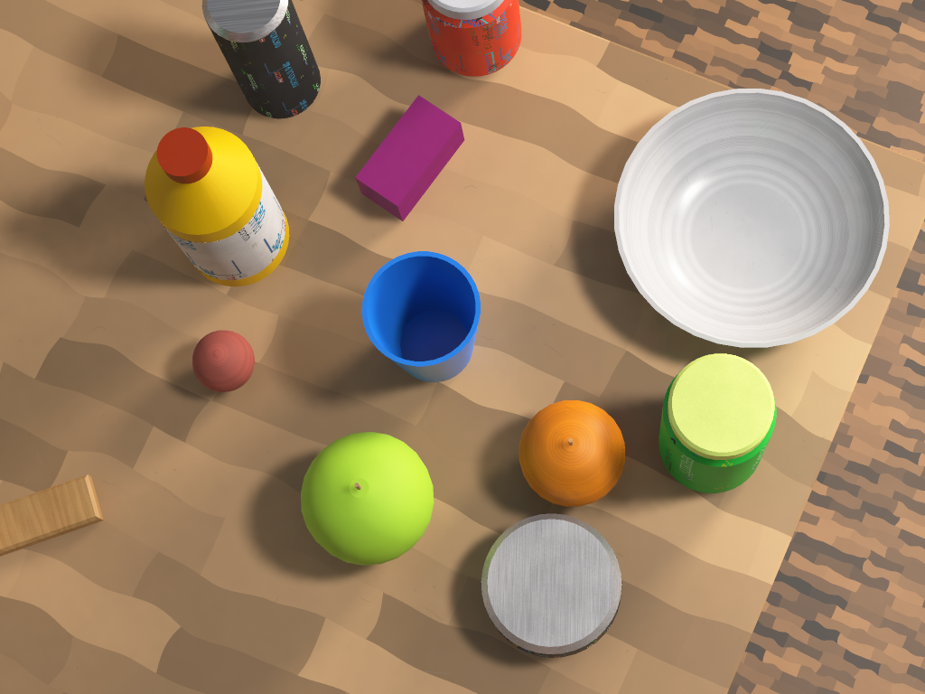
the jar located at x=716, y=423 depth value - 1014 millimeters
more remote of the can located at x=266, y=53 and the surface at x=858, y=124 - the surface at x=858, y=124
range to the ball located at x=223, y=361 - 1128 millimeters
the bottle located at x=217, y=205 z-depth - 1062 millimeters
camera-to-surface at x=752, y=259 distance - 1153 millimeters
